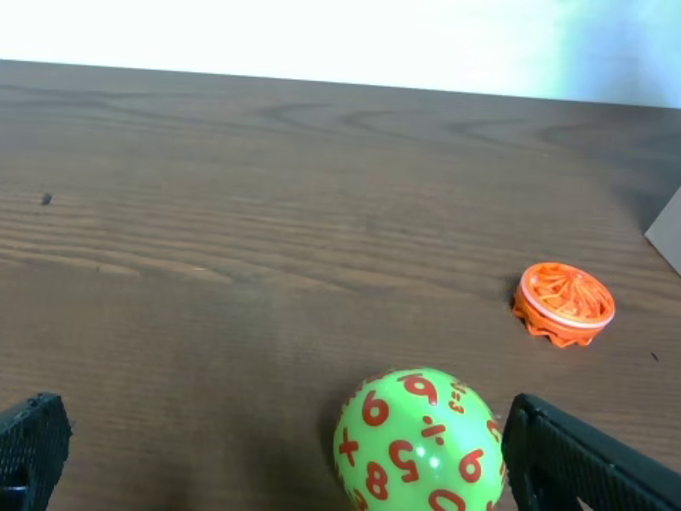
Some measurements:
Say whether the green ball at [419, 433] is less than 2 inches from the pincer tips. no
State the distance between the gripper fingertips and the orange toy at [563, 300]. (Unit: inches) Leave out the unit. 9.4
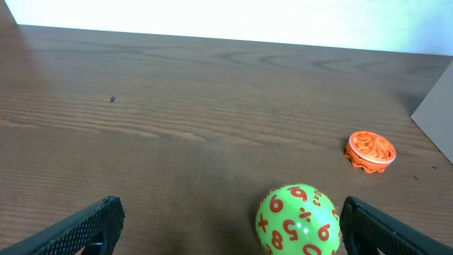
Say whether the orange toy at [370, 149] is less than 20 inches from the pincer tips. yes
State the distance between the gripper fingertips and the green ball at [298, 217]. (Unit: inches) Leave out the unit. 3.3
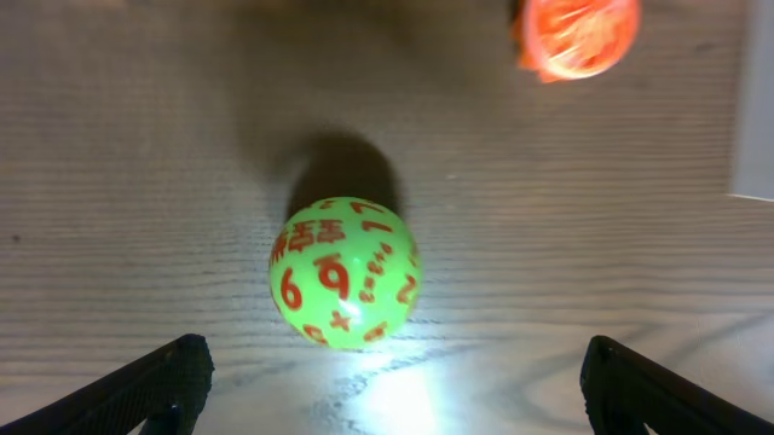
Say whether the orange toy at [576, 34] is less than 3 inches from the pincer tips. no
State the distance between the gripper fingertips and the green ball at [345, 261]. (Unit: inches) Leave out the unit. 2.2
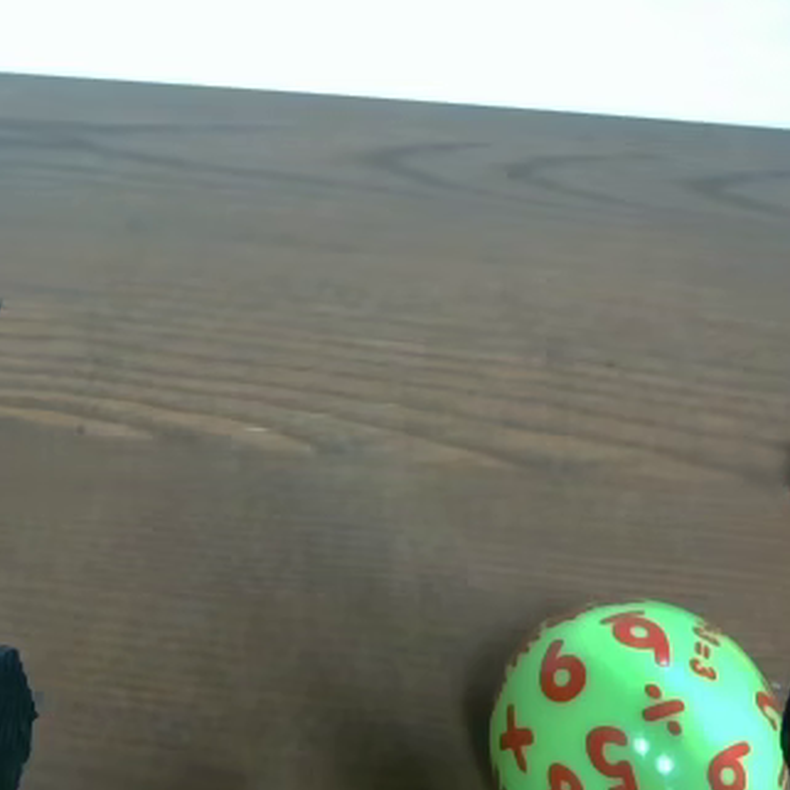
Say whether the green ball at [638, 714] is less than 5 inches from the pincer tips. yes
